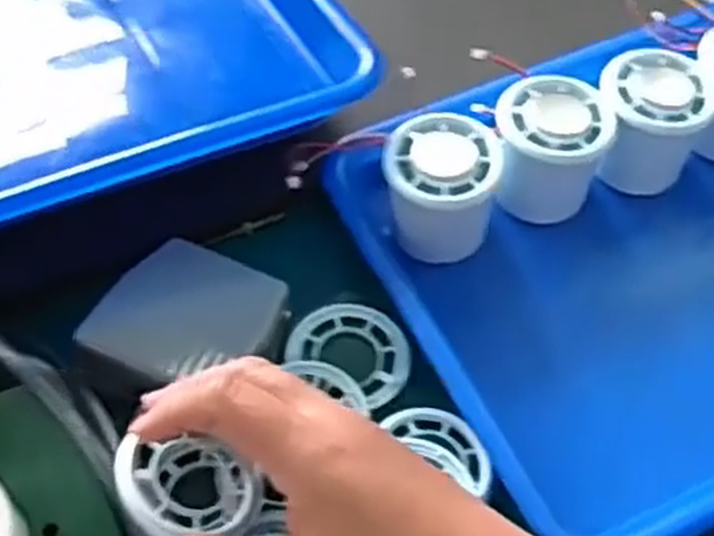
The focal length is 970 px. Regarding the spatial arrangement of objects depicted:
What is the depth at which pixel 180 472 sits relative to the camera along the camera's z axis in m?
0.429

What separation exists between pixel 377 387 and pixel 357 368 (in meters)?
0.014

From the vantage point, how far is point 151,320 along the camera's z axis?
0.448 metres

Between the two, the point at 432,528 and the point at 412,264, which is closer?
the point at 432,528

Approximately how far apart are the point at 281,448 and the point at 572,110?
24.3 cm

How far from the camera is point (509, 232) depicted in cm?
50.9

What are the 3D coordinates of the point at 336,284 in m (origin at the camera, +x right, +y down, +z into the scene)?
(-0.011, 0.009, 0.518)

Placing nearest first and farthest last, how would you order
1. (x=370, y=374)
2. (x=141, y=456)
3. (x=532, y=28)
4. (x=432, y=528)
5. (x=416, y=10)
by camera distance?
(x=432, y=528) < (x=141, y=456) < (x=370, y=374) < (x=532, y=28) < (x=416, y=10)

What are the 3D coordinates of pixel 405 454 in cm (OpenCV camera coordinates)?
(1.8, 6.8, 35.6)

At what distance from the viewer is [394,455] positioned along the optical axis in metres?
0.353

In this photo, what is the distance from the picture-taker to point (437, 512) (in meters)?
0.339

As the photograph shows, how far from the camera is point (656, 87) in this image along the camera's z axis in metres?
0.496

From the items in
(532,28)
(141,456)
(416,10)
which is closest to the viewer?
(141,456)

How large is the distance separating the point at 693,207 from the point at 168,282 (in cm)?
28.7

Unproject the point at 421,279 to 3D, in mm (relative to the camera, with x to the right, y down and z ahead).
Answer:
(33, 6, 493)

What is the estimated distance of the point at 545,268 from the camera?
20.28 inches

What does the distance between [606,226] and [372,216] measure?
0.432 ft

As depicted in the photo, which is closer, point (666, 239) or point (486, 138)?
point (486, 138)

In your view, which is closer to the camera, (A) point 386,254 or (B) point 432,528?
(B) point 432,528

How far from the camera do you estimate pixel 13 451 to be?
39.2 centimetres

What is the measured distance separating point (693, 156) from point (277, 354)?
25.3 centimetres

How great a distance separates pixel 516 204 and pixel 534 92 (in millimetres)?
58

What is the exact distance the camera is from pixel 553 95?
489 mm
